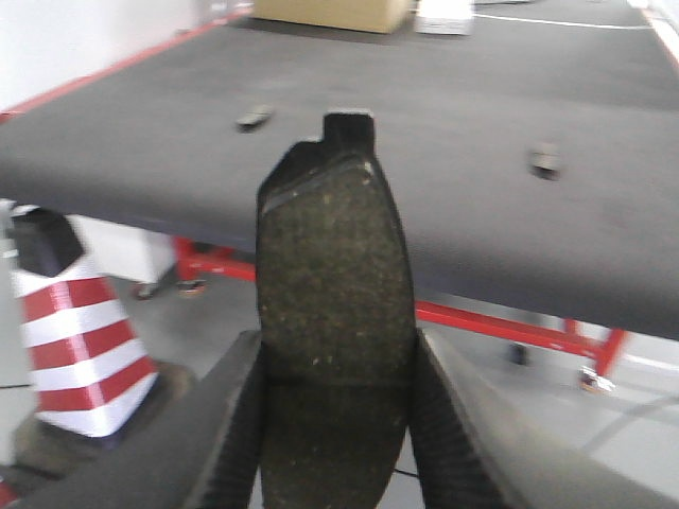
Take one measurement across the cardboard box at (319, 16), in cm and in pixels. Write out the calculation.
Actual size ≈ 46.9 cm
Opposite edges: (253, 16), (404, 16)
Size in the image = 404 - 253 = 151 px
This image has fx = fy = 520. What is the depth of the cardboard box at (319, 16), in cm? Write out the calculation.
Distance from the camera = focal length × actual size / size in the image = 520 × 46.9 / 151 = 161.5 cm
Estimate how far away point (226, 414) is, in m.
0.083
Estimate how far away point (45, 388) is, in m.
1.208
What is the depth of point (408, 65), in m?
1.292
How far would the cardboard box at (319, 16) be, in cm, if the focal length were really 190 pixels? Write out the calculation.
Distance from the camera = focal length × actual size / size in the image = 190 × 46.9 / 151 = 59.0 cm
